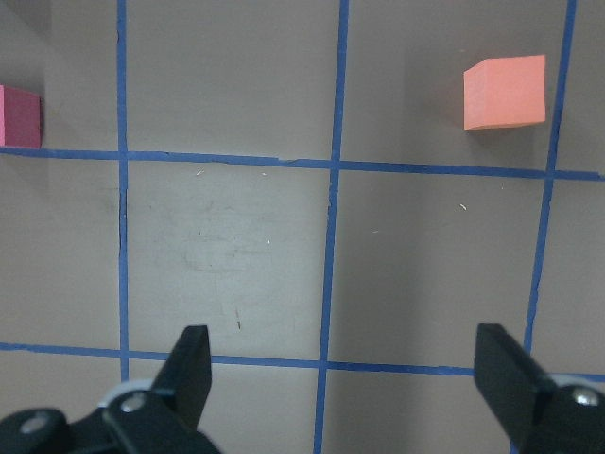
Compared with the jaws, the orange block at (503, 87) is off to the right.
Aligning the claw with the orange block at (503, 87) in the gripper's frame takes 167 millimeters right and 113 millimeters up.
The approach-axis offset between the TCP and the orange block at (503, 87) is 298 millimeters.
